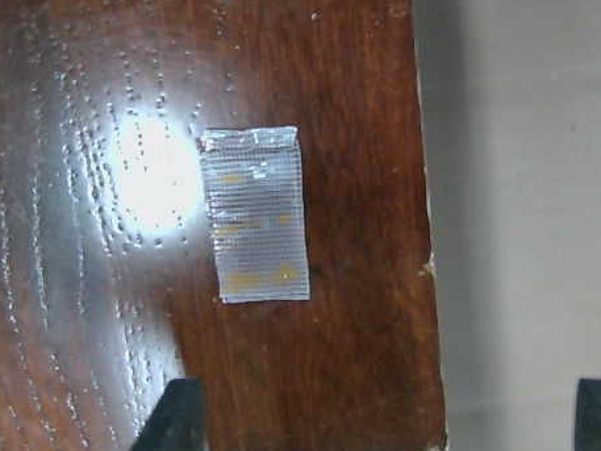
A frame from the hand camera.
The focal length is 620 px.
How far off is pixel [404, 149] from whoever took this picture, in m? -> 0.196
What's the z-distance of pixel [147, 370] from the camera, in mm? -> 222
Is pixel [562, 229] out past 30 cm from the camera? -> yes
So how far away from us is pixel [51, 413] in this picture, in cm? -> 22.7
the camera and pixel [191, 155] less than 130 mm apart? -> no
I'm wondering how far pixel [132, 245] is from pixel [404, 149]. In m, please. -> 0.095
